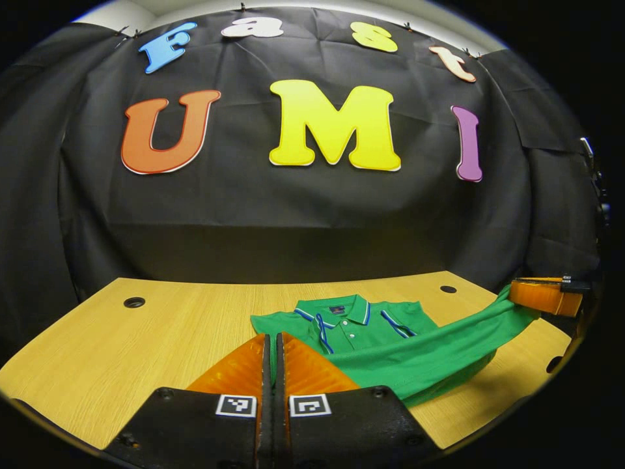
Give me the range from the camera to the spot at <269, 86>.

The camera is 448 millimetres from the spot at <269, 86>.

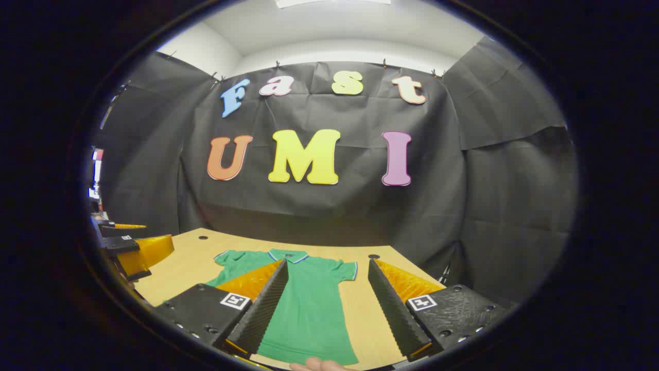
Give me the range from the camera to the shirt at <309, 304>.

The camera is 344 millimetres from the shirt at <309, 304>.

